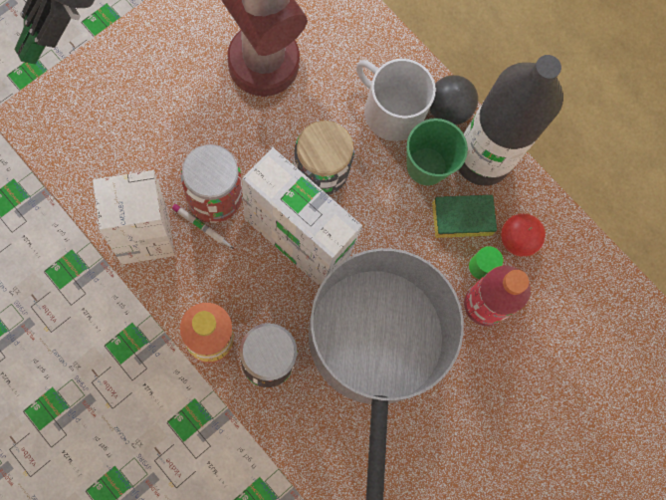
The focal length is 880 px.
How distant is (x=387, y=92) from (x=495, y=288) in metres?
0.372

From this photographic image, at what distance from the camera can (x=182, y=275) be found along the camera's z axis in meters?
1.261

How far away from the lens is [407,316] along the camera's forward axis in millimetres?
1269

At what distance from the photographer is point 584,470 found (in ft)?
4.069

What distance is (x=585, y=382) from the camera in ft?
4.168

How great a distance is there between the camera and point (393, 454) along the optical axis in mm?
1224

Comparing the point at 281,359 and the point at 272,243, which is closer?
the point at 281,359

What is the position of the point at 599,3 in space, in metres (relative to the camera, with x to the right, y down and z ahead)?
(0.391, -0.361, 1.311)

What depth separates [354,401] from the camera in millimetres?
1237

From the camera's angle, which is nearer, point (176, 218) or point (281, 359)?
point (281, 359)

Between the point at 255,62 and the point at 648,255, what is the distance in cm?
86.0

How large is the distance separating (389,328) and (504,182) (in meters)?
0.285

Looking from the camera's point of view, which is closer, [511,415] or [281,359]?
[281,359]

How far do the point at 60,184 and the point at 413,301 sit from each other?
54.3 cm

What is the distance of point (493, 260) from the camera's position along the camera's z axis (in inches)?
49.45

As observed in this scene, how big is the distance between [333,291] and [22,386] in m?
0.950

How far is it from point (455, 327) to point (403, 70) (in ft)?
1.276

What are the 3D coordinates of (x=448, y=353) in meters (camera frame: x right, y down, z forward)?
(0.156, 0.140, 1.202)

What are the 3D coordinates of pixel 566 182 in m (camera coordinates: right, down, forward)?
(0.456, -0.131, 1.742)

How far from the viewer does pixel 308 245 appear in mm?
1133

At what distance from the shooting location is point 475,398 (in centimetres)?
125.2
